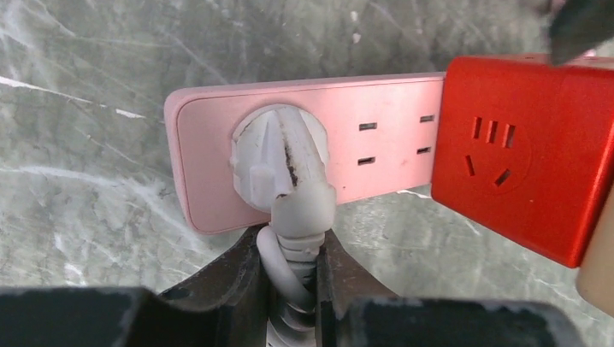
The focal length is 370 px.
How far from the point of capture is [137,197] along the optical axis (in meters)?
0.179

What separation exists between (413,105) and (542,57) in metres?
0.045

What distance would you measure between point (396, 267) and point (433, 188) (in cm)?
8.0

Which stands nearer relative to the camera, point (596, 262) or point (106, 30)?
point (596, 262)

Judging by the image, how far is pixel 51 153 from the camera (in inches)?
6.62

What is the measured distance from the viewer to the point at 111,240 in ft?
0.588

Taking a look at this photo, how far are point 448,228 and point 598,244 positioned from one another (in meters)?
0.123

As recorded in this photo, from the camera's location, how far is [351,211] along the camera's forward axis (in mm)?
203

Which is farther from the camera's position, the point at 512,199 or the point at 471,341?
the point at 512,199

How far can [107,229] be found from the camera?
0.584ft

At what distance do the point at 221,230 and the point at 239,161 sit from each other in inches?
0.99

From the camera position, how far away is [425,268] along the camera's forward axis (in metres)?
0.220

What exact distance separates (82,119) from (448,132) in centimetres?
15.9

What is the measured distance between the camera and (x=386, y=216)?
209 mm

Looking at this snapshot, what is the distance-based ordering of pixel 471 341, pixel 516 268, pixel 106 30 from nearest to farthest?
pixel 471 341 < pixel 106 30 < pixel 516 268

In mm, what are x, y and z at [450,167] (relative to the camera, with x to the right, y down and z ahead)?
(56, -2, 142)

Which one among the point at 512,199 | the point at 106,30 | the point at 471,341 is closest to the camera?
the point at 471,341

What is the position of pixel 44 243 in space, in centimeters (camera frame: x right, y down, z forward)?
(-12.4, 3.3, 17.3)

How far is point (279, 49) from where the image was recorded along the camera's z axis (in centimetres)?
18.3

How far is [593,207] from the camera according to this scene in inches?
3.88

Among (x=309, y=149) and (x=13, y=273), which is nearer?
(x=309, y=149)

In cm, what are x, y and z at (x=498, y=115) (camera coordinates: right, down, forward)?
(6.3, -1.9, 12.0)
